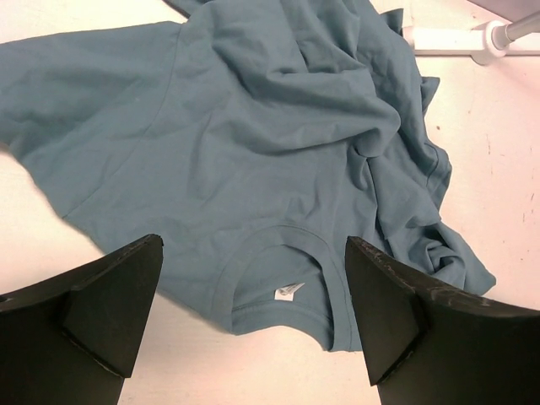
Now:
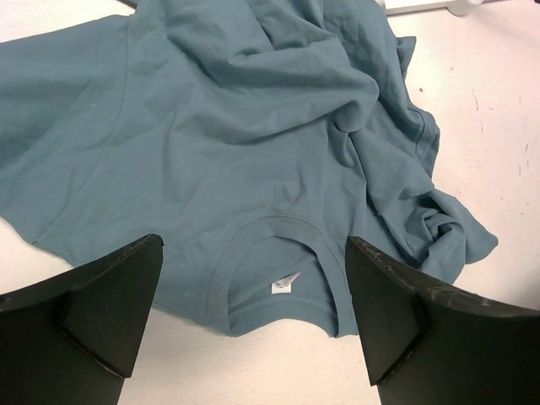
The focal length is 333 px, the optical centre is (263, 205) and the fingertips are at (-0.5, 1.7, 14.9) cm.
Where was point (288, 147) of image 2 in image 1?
[309, 163]
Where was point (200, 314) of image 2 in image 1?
[206, 308]
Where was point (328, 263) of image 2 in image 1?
[331, 278]
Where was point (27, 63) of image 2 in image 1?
[85, 53]
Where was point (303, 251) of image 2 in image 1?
[309, 263]
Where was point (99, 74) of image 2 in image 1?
[147, 72]
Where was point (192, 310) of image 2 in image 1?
[199, 303]
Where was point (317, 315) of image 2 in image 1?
[315, 327]
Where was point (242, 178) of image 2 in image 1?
[262, 186]
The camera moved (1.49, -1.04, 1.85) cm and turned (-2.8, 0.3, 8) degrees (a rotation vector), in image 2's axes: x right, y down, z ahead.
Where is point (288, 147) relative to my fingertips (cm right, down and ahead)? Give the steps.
Same point in image 1: (309, 163)
Lens distortion: small
Without the rotation = (309, 163) rotated by (2.8, -0.3, -8) degrees = (300, 141)
Disparity in x = 300 − 288 = 12 px
Pixels from centre = 300 − 263 = 37 px
Depth = (focal length × move right − pixels from centre × move ahead) / disparity = (333 × 1.49 − 37 × 1.85) / 12 = (496.17 − 68.45) / 12 = 427.72 / 12 = 35.6 cm
Right of the camera = (x − centre x) × depth / focal length = (288 − 263) × 35.6 / 333 = 2.7 cm
Down from the camera = (y − centre y) × depth / focal length = (147 − 205) × 35.6 / 333 = -6.2 cm
From the fingertips = (right, down, depth) − fingertips = (2.7, -6.2, 35.6) − (-0.5, 1.7, 14.9) = (3.2, -7.9, 20.7) cm
Would the fingertips close on that exact spot? no
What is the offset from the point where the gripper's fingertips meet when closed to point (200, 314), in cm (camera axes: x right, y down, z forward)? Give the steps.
Same point in image 1: (206, 308)
Lens distortion: small
Without the rotation = (206, 308) rotated by (2.8, -0.3, -8) degrees = (219, 297)
Disparity in x = 219 − 200 = 19 px
Pixels from centre = 219 − 263 = -44 px
Depth = (focal length × move right − pixels from centre × move ahead) / disparity = (333 × 1.49 − (-44) × 1.85) / 19 = (496.17 − (-81.4)) / 19 = 577.57 / 19 = 30.4 cm
Right of the camera = (x − centre x) × depth / focal length = (200 − 263) × 30.4 / 333 = -5.8 cm
Down from the camera = (y − centre y) × depth / focal length = (314 − 205) × 30.4 / 333 = 10.0 cm
From the fingertips = (right, down, depth) − fingertips = (-5.8, 10.0, 30.4) − (-0.5, 1.7, 14.9) = (-5.3, 8.3, 15.5) cm
Would the fingertips close on that exact spot? no
